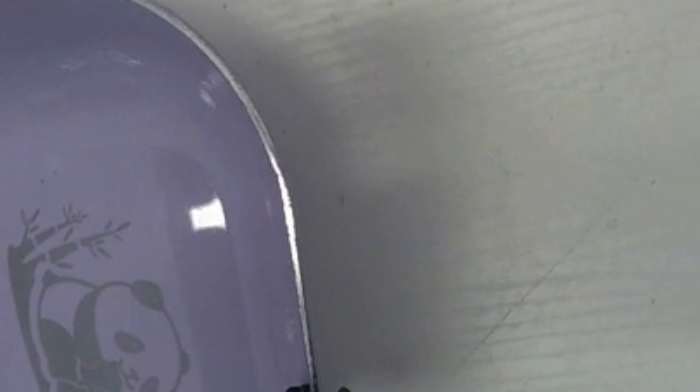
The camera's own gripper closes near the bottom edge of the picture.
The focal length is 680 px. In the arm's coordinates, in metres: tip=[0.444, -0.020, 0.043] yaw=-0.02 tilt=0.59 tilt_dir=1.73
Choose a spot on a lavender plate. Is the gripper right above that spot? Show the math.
Lavender plate: at (30, 280)
Spot straight below the gripper: (320, 380)
Offset right in the image ≈ -0.078 m
Offset up in the image ≈ 0.014 m
Image right, in the arm's axes = (cos(yaw), sin(yaw)) = (cos(-0.02), sin(-0.02)) = (1.000, -0.020)
Image up, in the arm's axes = (-sin(yaw), cos(yaw)) = (0.020, 1.000)
Move = offset right × image right + offset up × image up = -0.078 × (1.000, -0.020) + 0.014 × (0.020, 1.000) = (-0.078, 0.016) m
Target = tip + move = (0.444, -0.020) + (-0.078, 0.016) = (0.366, -0.004) m
Length of the move = √((-0.078)² + 0.016²) = 0.080 m
Lined up (within 0.02 m)? 0.080 ≥ 0.02, so no
